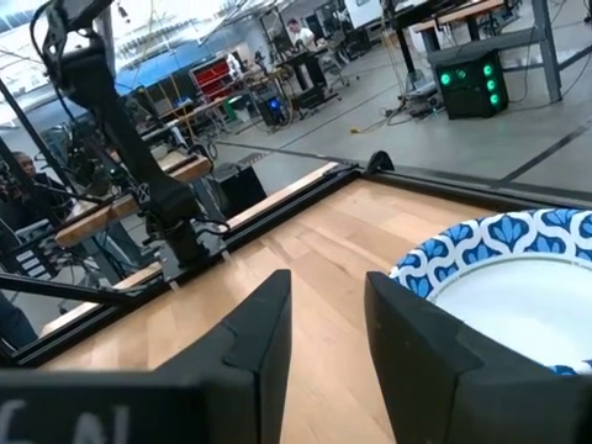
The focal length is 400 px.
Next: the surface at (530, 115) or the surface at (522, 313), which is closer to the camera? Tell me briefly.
The surface at (522, 313) is closest.
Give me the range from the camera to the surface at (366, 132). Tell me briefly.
The depth is 4.05 meters.
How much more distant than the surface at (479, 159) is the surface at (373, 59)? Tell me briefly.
3.04 meters more distance.
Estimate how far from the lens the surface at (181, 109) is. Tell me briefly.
Looks like 4.84 meters.
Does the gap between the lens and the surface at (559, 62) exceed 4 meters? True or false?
false
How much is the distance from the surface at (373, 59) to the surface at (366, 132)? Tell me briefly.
Estimated: 2.11 meters.
